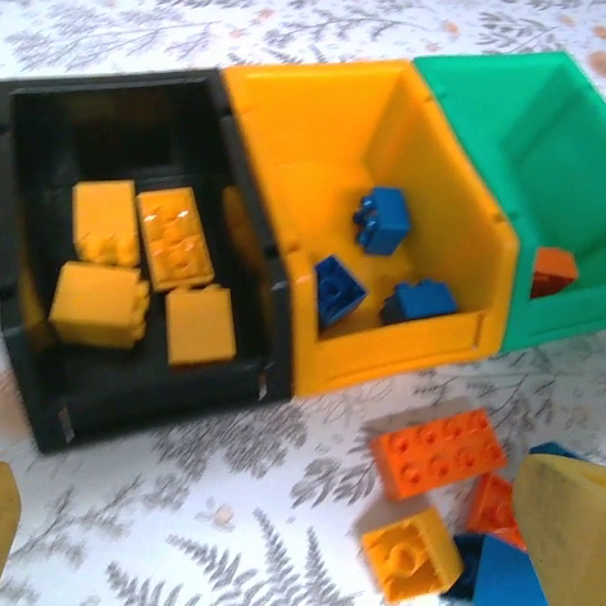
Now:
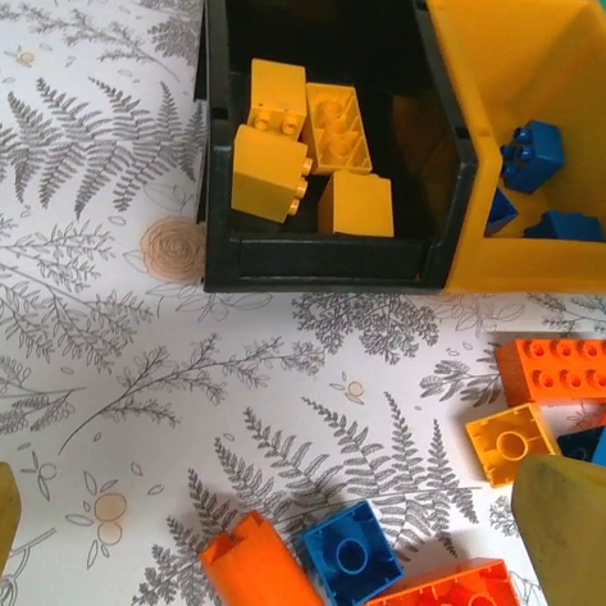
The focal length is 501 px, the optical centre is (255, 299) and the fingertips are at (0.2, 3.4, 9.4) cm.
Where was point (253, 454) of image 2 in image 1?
out of view
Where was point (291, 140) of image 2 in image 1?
[121, 268]
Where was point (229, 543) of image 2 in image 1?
out of view
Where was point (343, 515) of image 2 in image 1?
out of view
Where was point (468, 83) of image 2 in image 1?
[277, 193]
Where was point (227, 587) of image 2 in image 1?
out of view
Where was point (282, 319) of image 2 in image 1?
[141, 454]
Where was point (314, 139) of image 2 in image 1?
[149, 256]
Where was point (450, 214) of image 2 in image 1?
[276, 335]
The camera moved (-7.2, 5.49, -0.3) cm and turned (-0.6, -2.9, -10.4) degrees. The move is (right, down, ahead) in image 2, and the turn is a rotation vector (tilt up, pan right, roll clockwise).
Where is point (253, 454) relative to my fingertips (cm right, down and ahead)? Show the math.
Match in image 1: out of view, so can't triangulate
Estimated depth ~ 22.8 cm
Right of the camera = (x - centre x) * depth / focal length = (253 - 255) * 22.8 / 501 = -0.1 cm
Down from the camera = (y - centre y) * depth / focal length = (454 - 299) * 22.8 / 501 = 7.1 cm
From the fingertips = (right, down, depth) - fingertips = (-0.1, 7.1, 22.8) - (0.2, 3.4, 9.4) = (-0.3, 3.7, 13.4) cm
Between the fingers? no
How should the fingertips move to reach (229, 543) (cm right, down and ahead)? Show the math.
Match in image 1: out of view, so can't triangulate
Estimated depth ~ 19.8 cm
Right of the camera = (x - centre x) * depth / focal length = (229 - 255) * 19.8 / 501 = -1.0 cm
Down from the camera = (y - centre y) * depth / focal length = (543 - 299) * 19.8 / 501 = 9.6 cm
From the fingertips = (right, down, depth) - fingertips = (-1.0, 9.6, 19.8) - (0.2, 3.4, 9.4) = (-1.2, 6.2, 10.4) cm
Between the fingers? no
